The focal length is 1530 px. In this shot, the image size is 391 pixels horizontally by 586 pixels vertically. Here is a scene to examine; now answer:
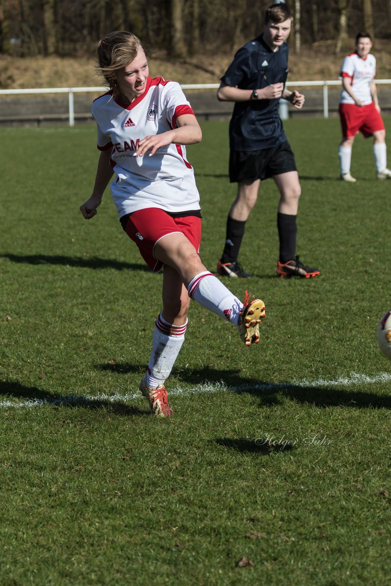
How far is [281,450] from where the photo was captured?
266 inches

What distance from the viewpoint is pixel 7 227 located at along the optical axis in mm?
18422

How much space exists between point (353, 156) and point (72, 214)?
1236cm

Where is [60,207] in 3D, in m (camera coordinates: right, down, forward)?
(-1.86, -1.18, 21.11)

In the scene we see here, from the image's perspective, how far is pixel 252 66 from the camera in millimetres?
13039

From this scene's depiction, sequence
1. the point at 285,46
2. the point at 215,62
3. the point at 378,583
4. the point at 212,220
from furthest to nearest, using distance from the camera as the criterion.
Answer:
the point at 215,62 > the point at 212,220 > the point at 285,46 > the point at 378,583

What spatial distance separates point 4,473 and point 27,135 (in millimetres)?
40520

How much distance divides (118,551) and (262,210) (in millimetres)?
15372

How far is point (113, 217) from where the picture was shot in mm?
19766

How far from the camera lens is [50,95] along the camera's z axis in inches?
2502

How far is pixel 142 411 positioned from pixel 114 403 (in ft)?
0.85

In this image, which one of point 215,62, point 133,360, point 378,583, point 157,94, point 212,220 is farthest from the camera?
point 215,62

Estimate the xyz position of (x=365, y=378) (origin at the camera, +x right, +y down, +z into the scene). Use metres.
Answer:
(0.94, 0.48, 8.52)

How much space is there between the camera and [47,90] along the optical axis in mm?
51906

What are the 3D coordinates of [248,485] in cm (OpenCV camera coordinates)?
(21, 77, 614)

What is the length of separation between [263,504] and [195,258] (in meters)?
1.32

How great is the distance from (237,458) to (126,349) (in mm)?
3329

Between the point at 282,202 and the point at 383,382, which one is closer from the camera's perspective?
the point at 383,382

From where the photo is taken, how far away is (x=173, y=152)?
24.2 ft

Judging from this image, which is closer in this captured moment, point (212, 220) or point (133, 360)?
point (133, 360)

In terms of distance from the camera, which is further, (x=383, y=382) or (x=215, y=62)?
(x=215, y=62)

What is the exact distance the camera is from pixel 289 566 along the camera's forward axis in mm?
5004

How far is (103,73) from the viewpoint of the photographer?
6816 mm
